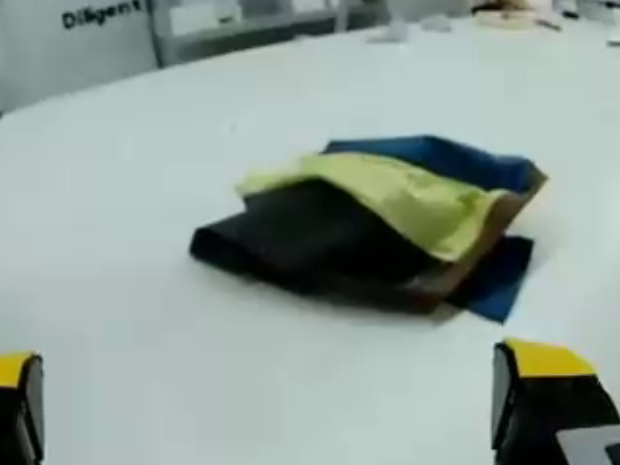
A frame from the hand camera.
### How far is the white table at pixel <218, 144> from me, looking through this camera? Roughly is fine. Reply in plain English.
The range from the camera to the white table at pixel <218, 144> is 21 in.

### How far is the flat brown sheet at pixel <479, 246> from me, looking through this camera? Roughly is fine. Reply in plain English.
The range from the camera to the flat brown sheet at pixel <479, 246> is 11 in.

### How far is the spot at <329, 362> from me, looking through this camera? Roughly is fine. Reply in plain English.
The range from the camera to the spot at <329, 362> is 10 in.

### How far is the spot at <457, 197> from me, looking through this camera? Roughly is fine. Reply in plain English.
The range from the camera to the spot at <457, 197> is 12 in.

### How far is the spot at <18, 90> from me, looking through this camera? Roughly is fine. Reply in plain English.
The range from the camera to the spot at <18, 90> is 78 in.

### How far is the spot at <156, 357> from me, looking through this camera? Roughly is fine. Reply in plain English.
The range from the camera to the spot at <156, 357> is 10 in.

